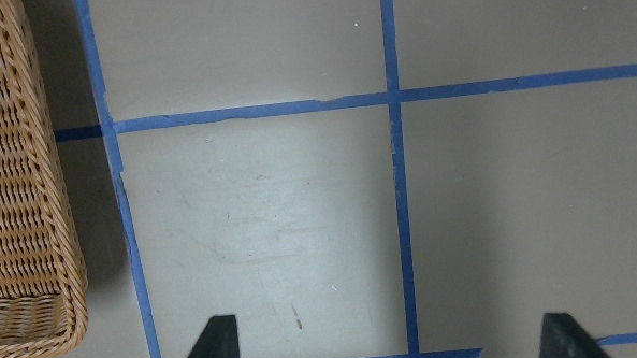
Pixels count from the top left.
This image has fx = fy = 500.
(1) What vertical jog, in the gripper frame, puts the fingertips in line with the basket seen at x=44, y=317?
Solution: down by 10.7 cm
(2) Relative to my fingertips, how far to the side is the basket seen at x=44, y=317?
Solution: left by 27.2 cm
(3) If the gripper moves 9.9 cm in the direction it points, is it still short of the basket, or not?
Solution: yes
